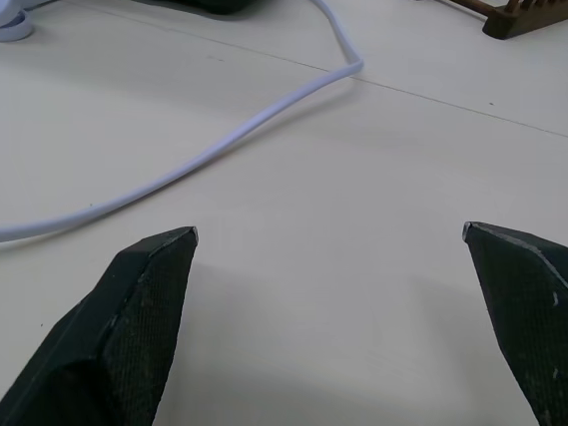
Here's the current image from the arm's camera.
Determine the additional camera distance of the surface at [239, 161] over the surface at [546, 412].
(1) 3.6 inches
(2) 13.3 inches
(3) 25.8 inches
(4) 6.9 inches
Answer: 1
What depth does the camera see the surface at [228, 329] at?
(1) 6.7 inches
(2) 4.3 inches
Answer: 2
Distance between the surface at [321, 262] and the surface at [118, 272] please
(1) 1.9 inches
(2) 1.2 inches
(3) 2.8 inches
Answer: 3
